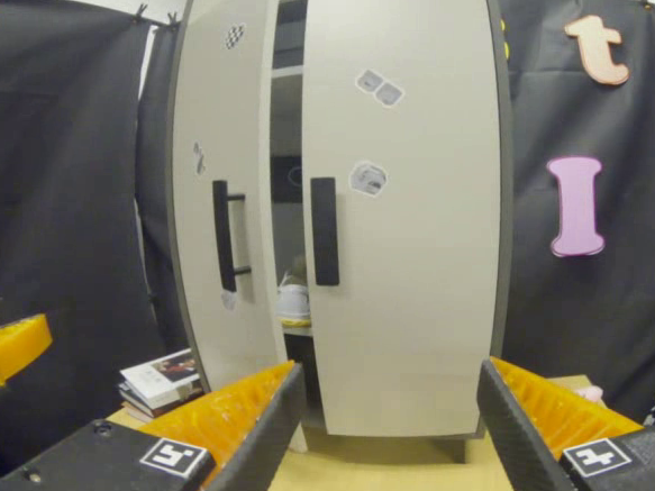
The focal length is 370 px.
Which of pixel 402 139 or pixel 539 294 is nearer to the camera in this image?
pixel 402 139

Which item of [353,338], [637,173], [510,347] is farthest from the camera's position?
[510,347]

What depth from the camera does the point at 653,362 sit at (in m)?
0.740

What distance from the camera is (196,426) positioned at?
0.314 ft

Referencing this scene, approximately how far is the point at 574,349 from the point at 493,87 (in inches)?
36.42

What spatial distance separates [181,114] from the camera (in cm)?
50.6

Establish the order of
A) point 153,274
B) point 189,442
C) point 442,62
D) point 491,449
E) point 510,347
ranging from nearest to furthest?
1. point 189,442
2. point 442,62
3. point 491,449
4. point 510,347
5. point 153,274

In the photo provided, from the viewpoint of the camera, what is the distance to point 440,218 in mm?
416

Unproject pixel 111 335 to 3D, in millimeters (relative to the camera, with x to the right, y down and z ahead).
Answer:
(-762, 354, 1053)

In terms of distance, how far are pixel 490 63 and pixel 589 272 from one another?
77.1 centimetres

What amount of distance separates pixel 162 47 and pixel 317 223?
47.02 inches

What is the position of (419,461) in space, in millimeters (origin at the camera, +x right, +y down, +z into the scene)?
(151, 463, 547)

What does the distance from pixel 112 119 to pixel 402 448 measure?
1328mm

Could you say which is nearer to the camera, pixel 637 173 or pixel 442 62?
pixel 442 62

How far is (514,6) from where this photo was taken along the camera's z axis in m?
0.752

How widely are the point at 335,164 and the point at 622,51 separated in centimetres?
101.7

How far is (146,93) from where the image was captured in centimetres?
109.0

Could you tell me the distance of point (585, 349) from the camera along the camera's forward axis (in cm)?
83.7

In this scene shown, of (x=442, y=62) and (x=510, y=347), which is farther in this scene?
(x=510, y=347)

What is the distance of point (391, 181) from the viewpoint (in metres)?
0.409

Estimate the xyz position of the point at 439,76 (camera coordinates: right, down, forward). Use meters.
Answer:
(0.129, -0.231, 0.375)

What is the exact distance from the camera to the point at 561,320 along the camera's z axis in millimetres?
858

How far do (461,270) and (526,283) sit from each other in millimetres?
599
